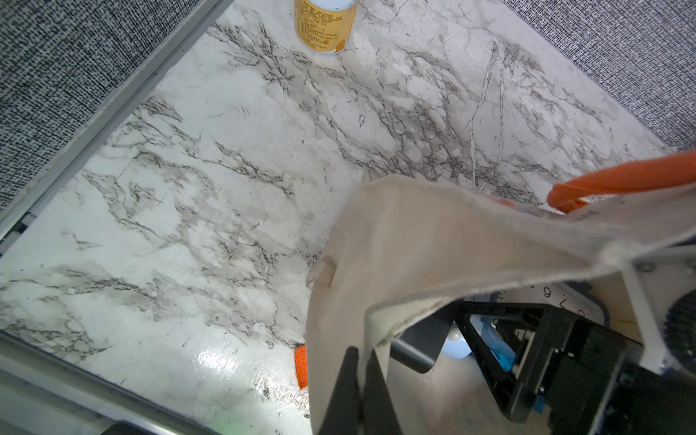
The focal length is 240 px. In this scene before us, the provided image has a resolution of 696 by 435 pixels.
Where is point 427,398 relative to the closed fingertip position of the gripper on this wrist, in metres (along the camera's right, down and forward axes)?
(0.086, 0.148, 0.197)

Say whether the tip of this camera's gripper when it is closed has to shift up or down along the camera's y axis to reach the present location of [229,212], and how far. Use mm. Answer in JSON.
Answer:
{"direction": "up", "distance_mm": 60}

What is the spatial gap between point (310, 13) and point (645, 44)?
0.558 m

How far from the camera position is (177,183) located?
0.258 meters

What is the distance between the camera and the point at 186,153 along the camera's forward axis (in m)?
0.264

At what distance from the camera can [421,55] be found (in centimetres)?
35.9

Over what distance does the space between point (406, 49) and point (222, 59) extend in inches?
9.75

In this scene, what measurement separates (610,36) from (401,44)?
384 mm

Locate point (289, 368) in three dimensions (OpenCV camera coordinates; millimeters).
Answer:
(-71, 146, 260)

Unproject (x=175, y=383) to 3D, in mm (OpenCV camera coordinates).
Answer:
(-174, 146, 234)

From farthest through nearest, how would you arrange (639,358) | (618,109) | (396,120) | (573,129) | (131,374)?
(618,109), (573,129), (396,120), (131,374), (639,358)

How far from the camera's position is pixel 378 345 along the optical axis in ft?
0.296

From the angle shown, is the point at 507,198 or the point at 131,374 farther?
the point at 507,198

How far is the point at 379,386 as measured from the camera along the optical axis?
0.073m

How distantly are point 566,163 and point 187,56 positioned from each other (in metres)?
0.560

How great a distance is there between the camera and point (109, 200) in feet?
0.791

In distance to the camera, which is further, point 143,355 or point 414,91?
point 414,91

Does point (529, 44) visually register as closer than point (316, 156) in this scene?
No

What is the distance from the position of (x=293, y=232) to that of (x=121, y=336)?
7.16 inches

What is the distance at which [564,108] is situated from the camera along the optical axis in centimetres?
41.7

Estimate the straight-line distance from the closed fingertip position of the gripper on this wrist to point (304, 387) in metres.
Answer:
0.209

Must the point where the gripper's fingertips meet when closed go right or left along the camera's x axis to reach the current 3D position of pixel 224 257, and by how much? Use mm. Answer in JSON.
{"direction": "left", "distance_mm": 140}

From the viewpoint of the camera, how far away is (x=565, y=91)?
42.4cm

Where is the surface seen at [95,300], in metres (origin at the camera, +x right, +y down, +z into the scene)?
(-0.245, 0.069, 0.228)

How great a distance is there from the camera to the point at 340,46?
0.317 meters

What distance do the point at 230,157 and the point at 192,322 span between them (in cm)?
16.7

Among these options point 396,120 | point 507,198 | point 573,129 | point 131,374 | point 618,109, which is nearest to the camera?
point 131,374
